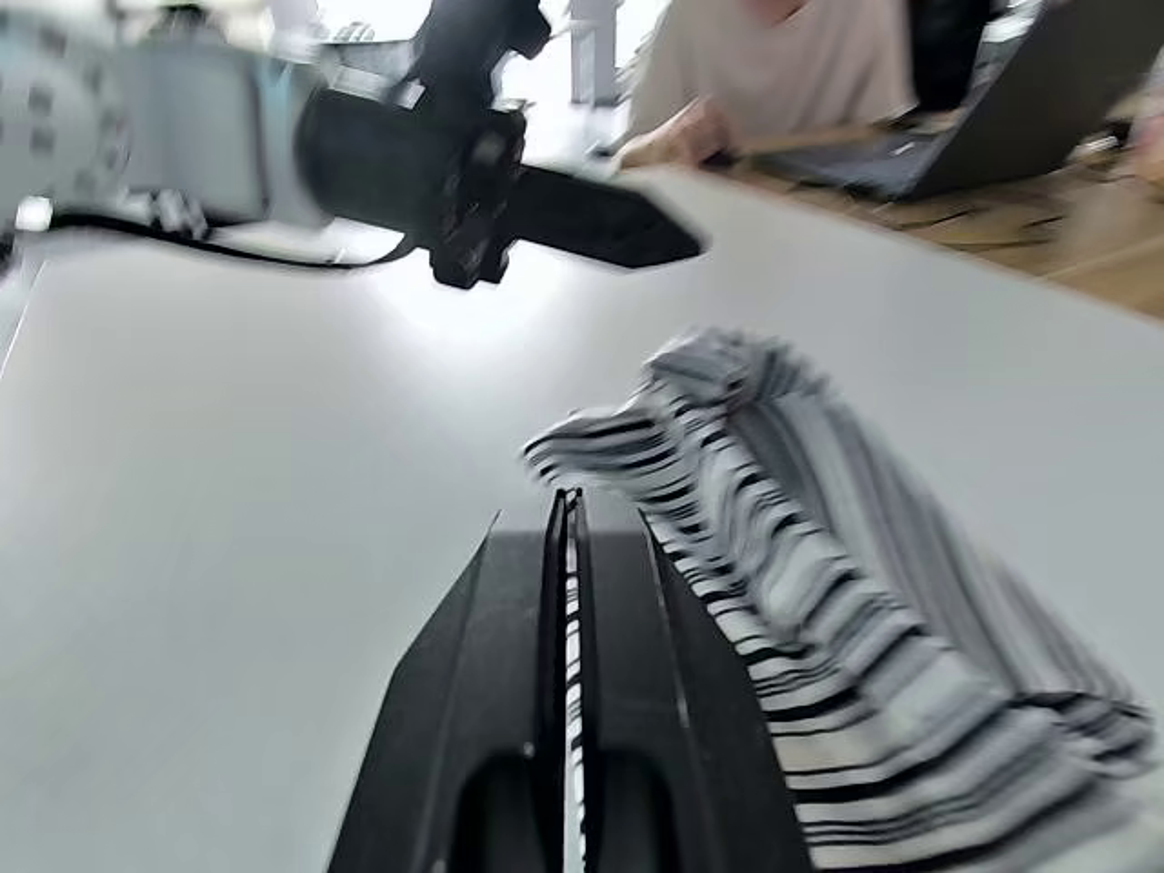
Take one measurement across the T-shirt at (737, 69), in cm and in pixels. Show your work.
True size ~ 42.4 cm
Endpoints: (642, 69), (910, 69)
Size in the image = 910 - 642 = 268 px
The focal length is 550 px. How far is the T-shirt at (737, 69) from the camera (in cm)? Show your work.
Distance = focal length * true size / size in the image = 550 * 42.4 / 268 = 87.0 cm
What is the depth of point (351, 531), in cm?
24.6
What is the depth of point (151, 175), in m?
0.189
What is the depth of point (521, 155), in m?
0.201
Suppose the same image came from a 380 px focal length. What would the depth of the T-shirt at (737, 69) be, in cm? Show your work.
Distance = focal length * true size / size in the image = 380 * 42.4 / 268 = 60.1 cm
